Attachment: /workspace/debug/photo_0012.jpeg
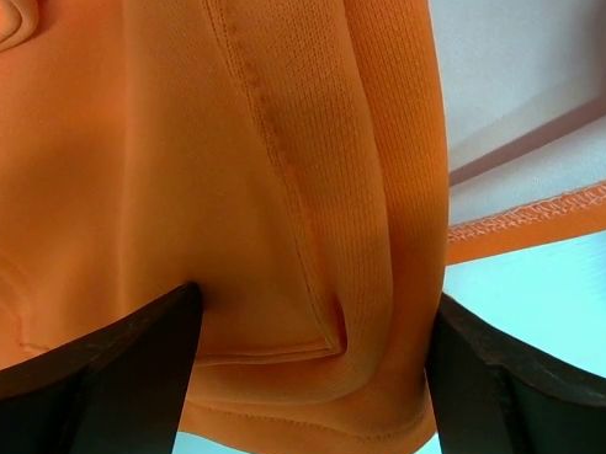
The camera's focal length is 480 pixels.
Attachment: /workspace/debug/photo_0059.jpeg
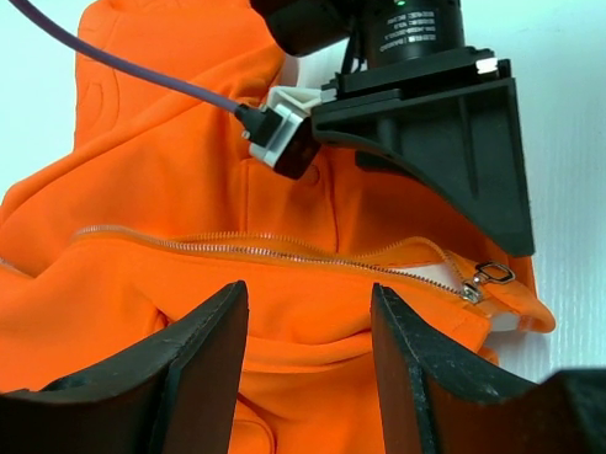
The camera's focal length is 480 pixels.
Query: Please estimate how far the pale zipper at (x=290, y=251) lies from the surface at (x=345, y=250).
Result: Around 6.4 cm.
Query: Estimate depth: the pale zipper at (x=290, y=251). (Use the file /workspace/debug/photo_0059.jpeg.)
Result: It's about 28.6 cm away.
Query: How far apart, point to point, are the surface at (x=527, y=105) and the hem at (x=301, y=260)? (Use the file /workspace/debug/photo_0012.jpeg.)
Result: About 8.4 cm apart.
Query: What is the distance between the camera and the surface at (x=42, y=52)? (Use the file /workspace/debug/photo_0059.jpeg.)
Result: 54.8 cm.
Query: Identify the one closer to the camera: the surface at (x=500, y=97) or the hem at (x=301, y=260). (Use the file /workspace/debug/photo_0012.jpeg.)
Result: Closer: the hem at (x=301, y=260)
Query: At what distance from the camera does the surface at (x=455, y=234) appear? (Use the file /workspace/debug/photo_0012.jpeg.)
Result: Approximately 15.5 cm.
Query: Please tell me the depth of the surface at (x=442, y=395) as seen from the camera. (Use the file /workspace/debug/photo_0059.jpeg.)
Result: About 6.4 cm from the camera.
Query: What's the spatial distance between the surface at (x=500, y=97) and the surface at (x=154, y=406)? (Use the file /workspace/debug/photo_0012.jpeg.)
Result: Roughly 12.6 cm.
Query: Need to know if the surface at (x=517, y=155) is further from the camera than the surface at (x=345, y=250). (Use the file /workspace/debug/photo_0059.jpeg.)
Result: No.
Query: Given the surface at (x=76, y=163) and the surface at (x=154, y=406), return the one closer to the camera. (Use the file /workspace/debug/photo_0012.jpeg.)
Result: Closer: the surface at (x=154, y=406)
